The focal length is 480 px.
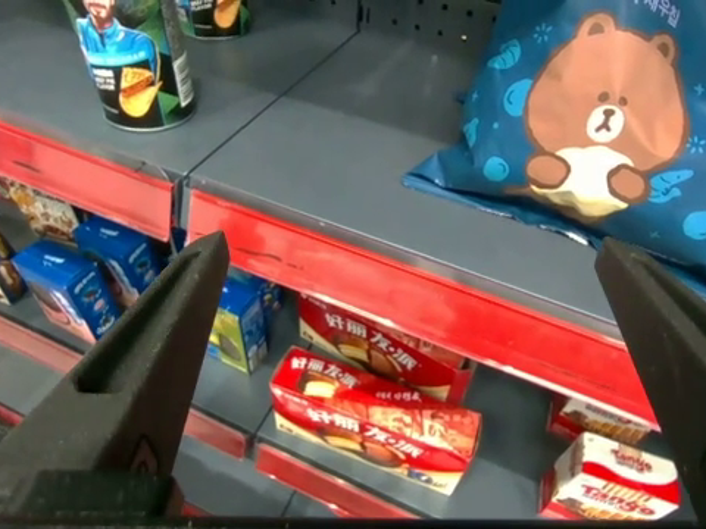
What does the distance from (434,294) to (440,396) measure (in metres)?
0.355

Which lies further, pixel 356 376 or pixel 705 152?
pixel 356 376

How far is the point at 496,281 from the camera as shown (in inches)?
10.29

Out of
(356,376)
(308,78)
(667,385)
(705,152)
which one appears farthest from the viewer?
(356,376)

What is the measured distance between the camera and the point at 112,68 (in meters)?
0.319

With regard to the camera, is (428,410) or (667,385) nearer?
(667,385)

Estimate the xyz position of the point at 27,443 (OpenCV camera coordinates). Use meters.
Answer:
(-0.044, 0.024, 0.067)

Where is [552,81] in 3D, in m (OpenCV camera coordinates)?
(0.104, -0.095, 0.244)

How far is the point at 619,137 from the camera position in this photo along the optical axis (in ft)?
0.775

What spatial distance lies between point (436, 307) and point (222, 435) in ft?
1.536

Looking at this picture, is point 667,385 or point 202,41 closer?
point 667,385

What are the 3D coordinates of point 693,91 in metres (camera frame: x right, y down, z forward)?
(0.172, -0.088, 0.231)

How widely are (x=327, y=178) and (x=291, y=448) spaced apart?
1.323 ft

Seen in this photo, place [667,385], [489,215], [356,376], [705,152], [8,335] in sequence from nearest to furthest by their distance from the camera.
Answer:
[667,385], [705,152], [489,215], [356,376], [8,335]

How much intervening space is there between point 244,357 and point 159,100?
39.3cm

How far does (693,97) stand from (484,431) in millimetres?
487

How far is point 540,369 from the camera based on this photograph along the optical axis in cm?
25.9

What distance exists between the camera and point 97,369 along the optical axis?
0.262ft

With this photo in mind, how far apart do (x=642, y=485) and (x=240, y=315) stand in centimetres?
47.4

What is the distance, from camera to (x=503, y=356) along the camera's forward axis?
26.5 centimetres

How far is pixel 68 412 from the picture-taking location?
0.071 metres

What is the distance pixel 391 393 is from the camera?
545 mm

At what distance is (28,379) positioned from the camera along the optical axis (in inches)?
42.17
